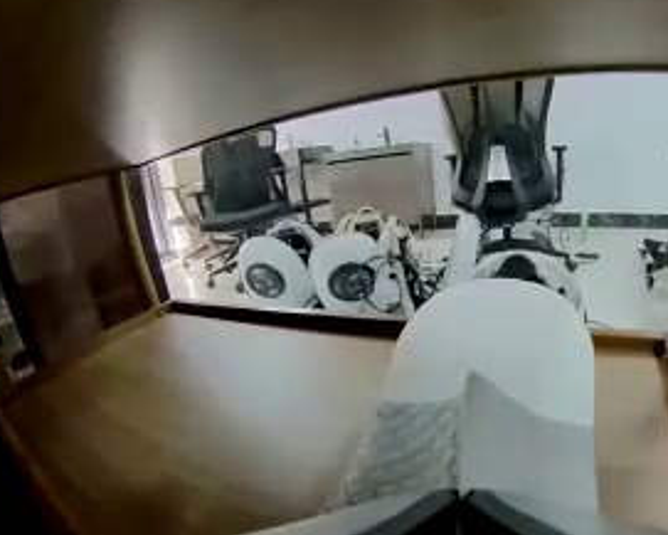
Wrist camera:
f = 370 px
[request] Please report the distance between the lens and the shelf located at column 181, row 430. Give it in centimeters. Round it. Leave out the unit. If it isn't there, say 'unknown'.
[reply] 29
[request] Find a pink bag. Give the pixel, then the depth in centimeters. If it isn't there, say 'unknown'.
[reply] unknown
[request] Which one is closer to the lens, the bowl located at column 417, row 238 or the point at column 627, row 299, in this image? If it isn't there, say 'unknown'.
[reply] unknown
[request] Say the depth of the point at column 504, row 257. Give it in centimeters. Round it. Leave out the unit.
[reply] 70
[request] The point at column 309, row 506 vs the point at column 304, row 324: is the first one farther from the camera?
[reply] No.
